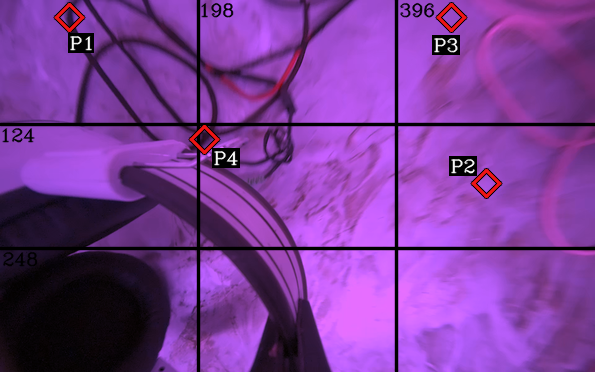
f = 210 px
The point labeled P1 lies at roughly 20 cm from the camera.
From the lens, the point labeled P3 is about 18 cm away.
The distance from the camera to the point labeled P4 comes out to 19 cm.
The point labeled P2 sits 17 cm from the camera.
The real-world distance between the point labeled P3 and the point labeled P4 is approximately 23 cm.
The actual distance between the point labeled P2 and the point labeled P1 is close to 40 cm.
